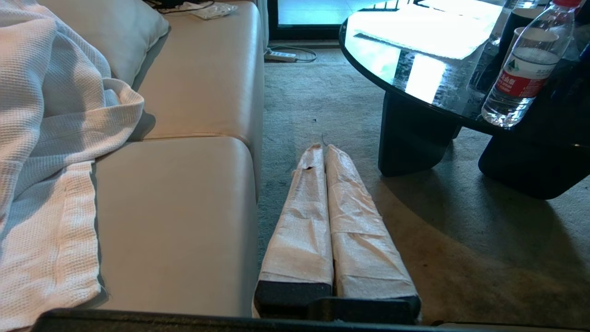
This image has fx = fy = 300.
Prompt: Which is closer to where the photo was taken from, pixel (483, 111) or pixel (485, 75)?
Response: Should be pixel (483, 111).

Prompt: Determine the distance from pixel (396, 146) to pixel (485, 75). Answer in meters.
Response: About 0.327 m apart.

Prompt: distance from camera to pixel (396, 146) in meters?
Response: Estimated at 0.952 m.

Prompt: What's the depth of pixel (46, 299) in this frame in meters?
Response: That's 0.291 m.

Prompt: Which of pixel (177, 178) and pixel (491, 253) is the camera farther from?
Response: It's pixel (491, 253).

